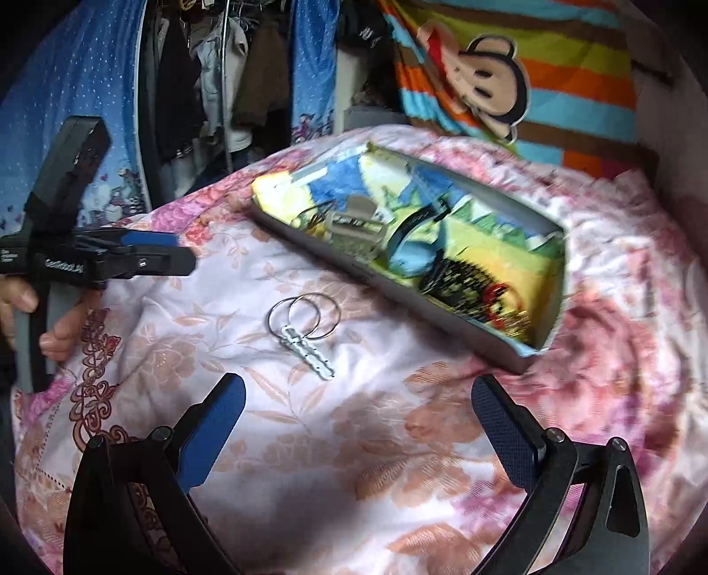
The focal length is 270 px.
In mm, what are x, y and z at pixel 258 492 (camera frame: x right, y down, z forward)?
(-46, 92, 99)

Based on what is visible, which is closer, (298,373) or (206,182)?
(298,373)

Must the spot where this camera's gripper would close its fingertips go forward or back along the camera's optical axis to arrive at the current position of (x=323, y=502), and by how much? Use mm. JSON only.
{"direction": "back", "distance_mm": 30}

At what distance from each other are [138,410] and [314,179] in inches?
13.59

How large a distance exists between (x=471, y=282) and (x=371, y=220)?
114mm

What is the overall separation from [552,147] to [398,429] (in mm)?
1617

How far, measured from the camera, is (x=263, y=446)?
0.424 feet

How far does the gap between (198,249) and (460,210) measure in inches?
13.01

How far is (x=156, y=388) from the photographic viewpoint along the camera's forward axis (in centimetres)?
12.5

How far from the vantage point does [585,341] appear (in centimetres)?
17.5

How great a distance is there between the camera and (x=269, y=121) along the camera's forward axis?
0.954m

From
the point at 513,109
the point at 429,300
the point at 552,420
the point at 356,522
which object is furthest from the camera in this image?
the point at 513,109

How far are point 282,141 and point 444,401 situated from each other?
1.253 meters

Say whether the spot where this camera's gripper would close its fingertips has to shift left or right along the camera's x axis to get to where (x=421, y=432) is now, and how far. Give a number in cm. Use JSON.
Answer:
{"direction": "right", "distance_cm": 3.7}

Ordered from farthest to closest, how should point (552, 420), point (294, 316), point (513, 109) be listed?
point (513, 109)
point (294, 316)
point (552, 420)

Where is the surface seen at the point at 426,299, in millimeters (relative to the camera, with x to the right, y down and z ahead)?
(52, 1, 198)

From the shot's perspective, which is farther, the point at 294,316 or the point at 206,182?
the point at 206,182

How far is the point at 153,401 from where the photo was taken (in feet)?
0.383

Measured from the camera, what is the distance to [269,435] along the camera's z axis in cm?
13.8

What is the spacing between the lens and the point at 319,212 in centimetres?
32.4

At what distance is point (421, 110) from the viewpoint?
1.012m

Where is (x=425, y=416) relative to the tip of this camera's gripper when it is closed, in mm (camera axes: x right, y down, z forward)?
(43, 38, 28)

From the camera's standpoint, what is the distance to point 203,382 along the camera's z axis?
14.4cm

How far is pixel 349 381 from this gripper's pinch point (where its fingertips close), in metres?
0.061

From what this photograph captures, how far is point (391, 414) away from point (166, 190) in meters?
0.961

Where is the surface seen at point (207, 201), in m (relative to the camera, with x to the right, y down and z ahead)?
(-0.239, -0.157, 0.372)

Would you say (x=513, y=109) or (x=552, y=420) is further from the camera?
(x=513, y=109)
